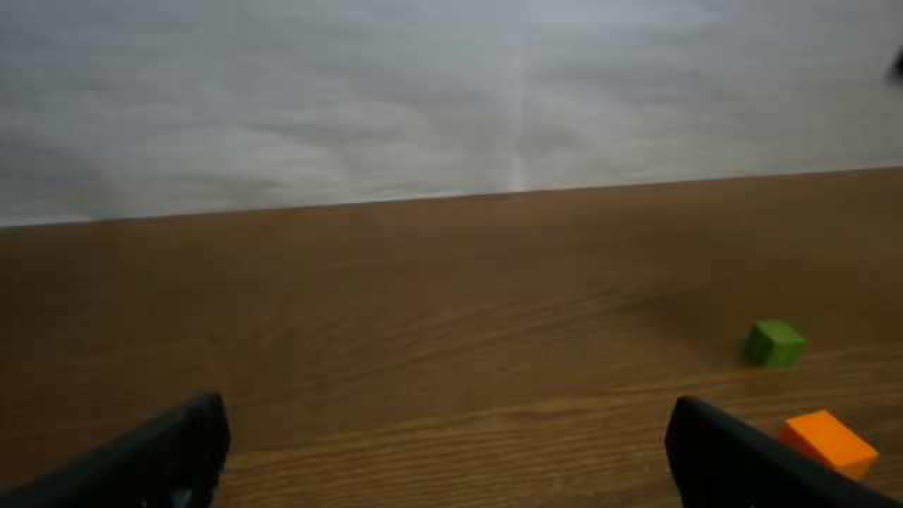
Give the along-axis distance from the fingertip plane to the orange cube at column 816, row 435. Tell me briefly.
The orange cube at column 816, row 435 is 9.5 centimetres ahead.
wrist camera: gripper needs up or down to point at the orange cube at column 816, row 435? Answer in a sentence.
It has to go down to point at the orange cube at column 816, row 435.
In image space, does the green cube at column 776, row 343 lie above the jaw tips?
Yes.
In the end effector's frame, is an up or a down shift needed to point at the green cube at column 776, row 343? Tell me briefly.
You'd move down.
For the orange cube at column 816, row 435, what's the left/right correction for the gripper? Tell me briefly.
It comes to 18.2 centimetres right.
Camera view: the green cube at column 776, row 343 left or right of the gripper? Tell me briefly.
For the green cube at column 776, row 343, it's right.
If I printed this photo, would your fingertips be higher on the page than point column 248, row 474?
Yes.
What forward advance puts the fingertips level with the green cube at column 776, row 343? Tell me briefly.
About 22.3 centimetres.
